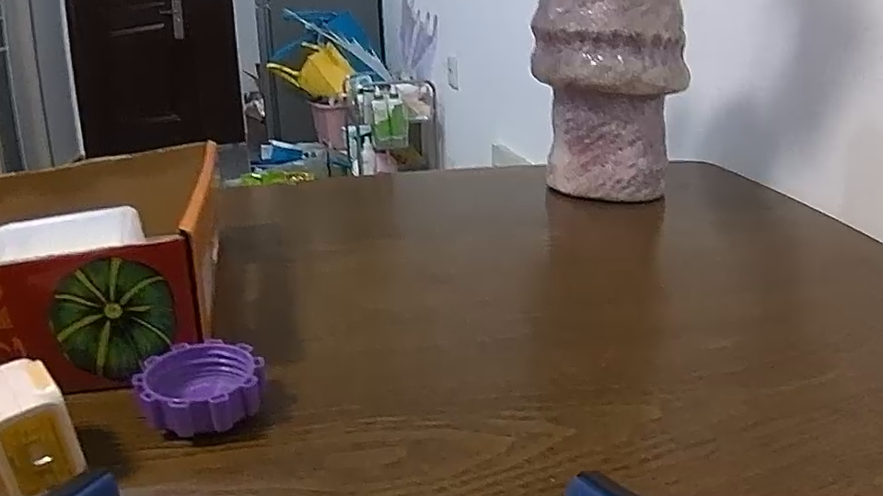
Q: i need the depth for the purple cap at column 186, row 408
(a) 52 centimetres
(b) 26 centimetres
A: b
Q: What would you say the width of the purple cap at column 186, row 408 is?
(a) 5 centimetres
(b) 9 centimetres
A: a
